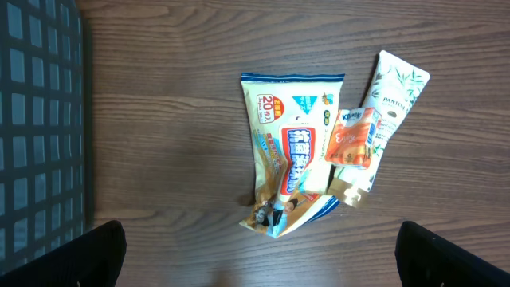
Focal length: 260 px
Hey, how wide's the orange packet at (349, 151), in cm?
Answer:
About 5.0 cm, judging by the image.
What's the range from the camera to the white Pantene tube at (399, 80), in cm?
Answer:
Roughly 34.2 cm.
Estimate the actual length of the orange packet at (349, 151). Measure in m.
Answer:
Approximately 0.079 m.
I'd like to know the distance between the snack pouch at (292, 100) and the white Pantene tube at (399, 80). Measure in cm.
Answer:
Roughly 14.8 cm in a straight line.
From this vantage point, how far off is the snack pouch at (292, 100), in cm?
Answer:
I'd estimate 32.8 cm.
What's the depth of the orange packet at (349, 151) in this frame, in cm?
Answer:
It's 32.8 cm away.
